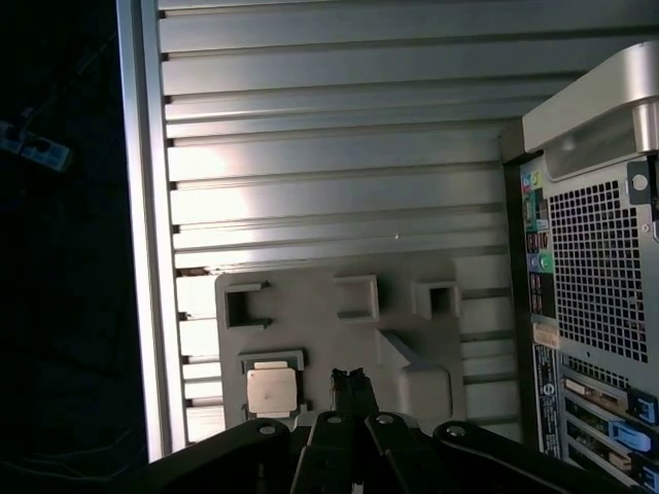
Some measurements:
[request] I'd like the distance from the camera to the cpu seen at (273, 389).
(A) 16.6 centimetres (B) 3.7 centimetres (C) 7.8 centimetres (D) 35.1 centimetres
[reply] (D) 35.1 centimetres
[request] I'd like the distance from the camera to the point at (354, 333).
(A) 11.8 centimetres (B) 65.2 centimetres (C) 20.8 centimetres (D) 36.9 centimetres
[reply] (D) 36.9 centimetres
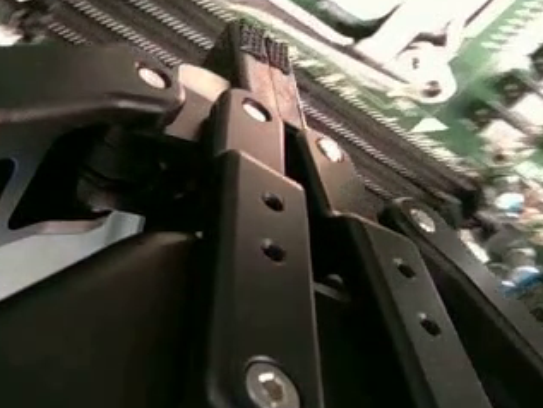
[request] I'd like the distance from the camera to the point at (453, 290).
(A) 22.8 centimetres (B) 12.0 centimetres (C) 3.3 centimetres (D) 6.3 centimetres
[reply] (B) 12.0 centimetres
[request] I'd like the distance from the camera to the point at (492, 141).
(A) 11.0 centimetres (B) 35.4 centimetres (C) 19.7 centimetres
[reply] (C) 19.7 centimetres
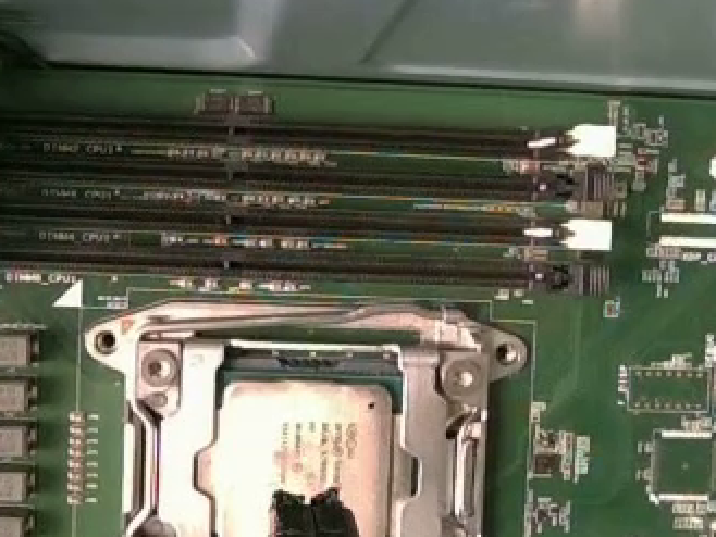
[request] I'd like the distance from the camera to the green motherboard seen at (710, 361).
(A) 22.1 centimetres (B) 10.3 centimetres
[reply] (A) 22.1 centimetres
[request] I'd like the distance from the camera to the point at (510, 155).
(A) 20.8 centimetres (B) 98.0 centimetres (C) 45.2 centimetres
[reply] (A) 20.8 centimetres
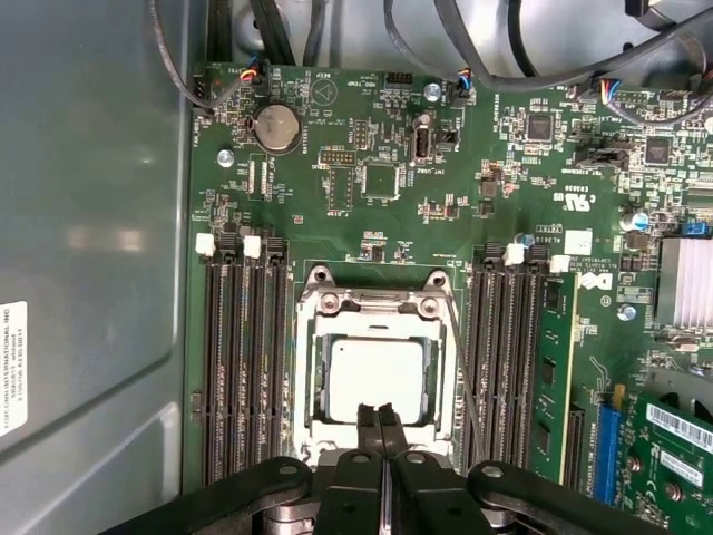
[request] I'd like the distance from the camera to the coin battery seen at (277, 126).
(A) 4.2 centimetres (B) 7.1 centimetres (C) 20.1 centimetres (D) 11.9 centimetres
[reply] (C) 20.1 centimetres
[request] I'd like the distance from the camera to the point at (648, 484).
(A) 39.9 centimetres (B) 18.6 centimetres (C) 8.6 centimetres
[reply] (B) 18.6 centimetres
